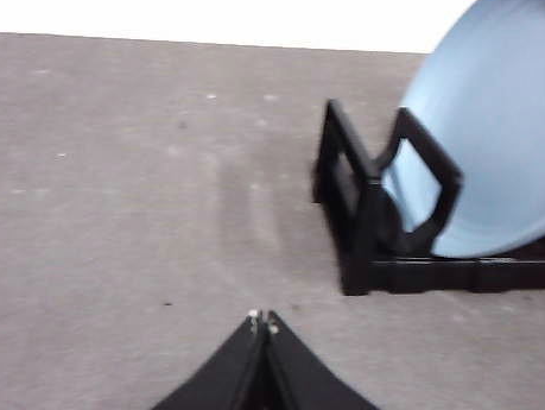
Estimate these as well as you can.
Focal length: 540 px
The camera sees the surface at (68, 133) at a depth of 18.4 inches.
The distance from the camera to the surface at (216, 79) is 24.5 inches.
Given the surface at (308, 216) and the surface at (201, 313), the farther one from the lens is the surface at (308, 216).
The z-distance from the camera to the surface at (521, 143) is 13.0 inches.
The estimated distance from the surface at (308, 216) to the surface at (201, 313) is 5.0 inches.
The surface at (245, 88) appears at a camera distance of 23.8 inches.
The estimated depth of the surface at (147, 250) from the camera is 13.3 inches.
